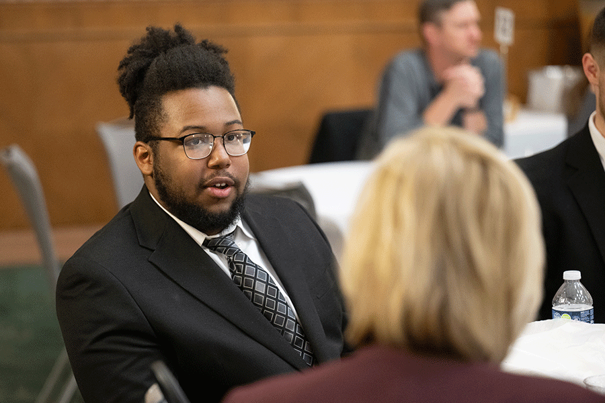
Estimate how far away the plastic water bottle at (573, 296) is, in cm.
567.3
